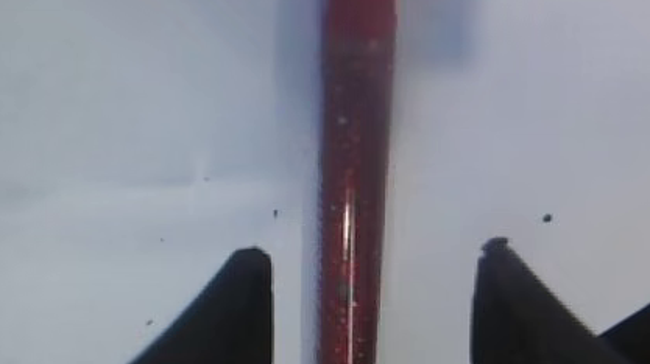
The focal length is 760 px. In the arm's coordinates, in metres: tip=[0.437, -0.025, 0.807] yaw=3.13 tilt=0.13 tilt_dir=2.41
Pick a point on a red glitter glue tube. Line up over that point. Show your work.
Red glitter glue tube: pixel (354, 126)
Spot straight below the gripper: (357, 191)
Offset right in the picture ≈ -0.001 m
Offset up in the picture ≈ 0.014 m
Picture right, in the arm's axes = (cos(yaw), sin(yaw)) = (cos(3.13), sin(3.13)) = (-1.000, 0.012)
Picture up, in the arm's axes = (-sin(yaw), cos(yaw)) = (-0.012, -1.000)
Move = offset right * picture right + offset up * picture up = -0.001 * (-1.000, 0.012) + 0.014 * (-0.012, -1.000) = (0.001, -0.014) m
New position = tip + move = (0.437, -0.025) + (0.001, -0.014) = (0.438, -0.039) m
Length of the move = sqrt(0.001^2 + (-0.014)^2) = 0.014 m
Lined up already (within 0.02 m)? 0.014 < 0.02, so yes
